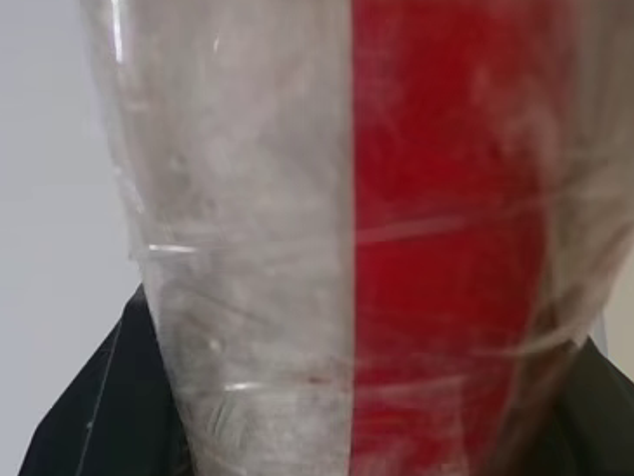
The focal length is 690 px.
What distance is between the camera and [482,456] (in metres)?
0.067

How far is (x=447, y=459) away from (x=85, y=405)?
0.035 metres

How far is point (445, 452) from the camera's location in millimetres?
65

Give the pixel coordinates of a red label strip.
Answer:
[449, 145]

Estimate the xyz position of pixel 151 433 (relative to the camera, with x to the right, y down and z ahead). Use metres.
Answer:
(-0.015, 0.018, 0.062)

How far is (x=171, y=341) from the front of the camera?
6.7 centimetres

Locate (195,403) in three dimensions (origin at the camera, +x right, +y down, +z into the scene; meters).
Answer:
(-0.012, 0.016, 0.066)

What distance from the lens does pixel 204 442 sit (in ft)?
0.221

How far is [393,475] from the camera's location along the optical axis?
0.214 feet

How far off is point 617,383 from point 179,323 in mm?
44

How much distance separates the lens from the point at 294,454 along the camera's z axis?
64 mm

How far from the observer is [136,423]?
0.063m

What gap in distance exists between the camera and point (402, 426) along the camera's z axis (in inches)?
2.48
